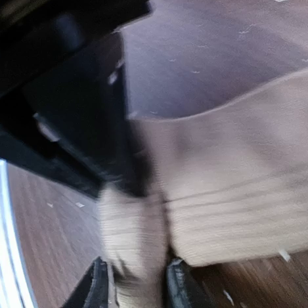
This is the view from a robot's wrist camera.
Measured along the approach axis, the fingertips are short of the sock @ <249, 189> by 8 mm.
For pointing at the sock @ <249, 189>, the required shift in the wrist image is up.
